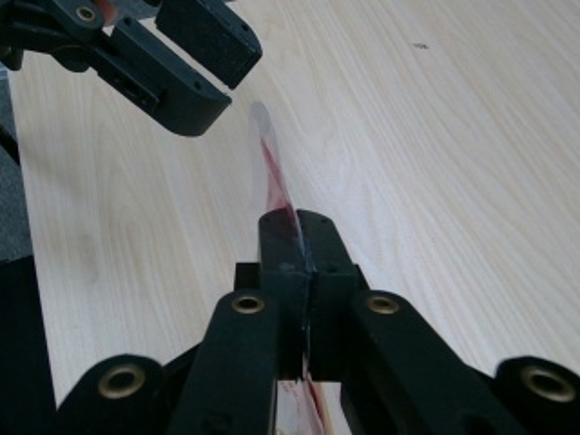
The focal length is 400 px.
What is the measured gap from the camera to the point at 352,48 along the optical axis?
38.5cm

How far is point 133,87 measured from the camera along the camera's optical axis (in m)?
0.12

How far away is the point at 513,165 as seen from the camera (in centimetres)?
35.2

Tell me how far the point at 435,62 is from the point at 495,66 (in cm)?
6.0

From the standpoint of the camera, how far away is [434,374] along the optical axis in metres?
0.06

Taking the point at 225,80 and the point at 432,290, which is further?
the point at 432,290

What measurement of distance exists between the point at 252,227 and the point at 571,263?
9.80 inches

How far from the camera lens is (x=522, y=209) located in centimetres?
33.6

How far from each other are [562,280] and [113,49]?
343 millimetres

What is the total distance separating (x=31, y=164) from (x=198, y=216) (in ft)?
0.46

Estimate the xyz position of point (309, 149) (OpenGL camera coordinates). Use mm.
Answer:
(15, 57, -333)

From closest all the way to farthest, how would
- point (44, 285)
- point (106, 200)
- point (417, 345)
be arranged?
point (417, 345)
point (44, 285)
point (106, 200)

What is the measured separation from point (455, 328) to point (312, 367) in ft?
0.78

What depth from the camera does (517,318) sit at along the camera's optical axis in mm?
299

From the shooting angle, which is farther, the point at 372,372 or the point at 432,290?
the point at 432,290

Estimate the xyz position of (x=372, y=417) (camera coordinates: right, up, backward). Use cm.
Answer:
(1.4, -3.5, -7.1)

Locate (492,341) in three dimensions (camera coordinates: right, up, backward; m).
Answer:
(0.142, -0.088, -0.289)

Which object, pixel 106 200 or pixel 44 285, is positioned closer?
pixel 44 285

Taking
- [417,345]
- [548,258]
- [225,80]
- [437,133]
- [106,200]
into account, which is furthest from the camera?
[437,133]

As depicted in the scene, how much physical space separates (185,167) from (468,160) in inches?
9.40

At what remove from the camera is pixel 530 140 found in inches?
14.38

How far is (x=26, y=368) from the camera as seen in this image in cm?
30.7

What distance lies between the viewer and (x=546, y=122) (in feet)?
1.24
